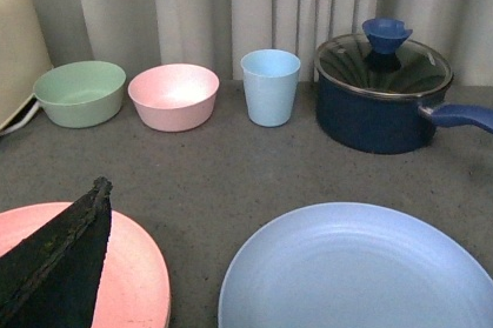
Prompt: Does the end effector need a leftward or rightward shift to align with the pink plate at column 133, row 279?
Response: The pink plate at column 133, row 279? left.

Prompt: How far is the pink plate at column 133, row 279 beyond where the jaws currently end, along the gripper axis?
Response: 18.2 cm more.

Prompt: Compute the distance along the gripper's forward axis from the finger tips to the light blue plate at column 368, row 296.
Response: Approx. 17.9 cm.

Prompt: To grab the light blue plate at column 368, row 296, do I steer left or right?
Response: Right, no doubt.

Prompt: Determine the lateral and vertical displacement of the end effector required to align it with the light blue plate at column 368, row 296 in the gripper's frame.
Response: The gripper should go 8.0 cm right and 27.2 cm down.

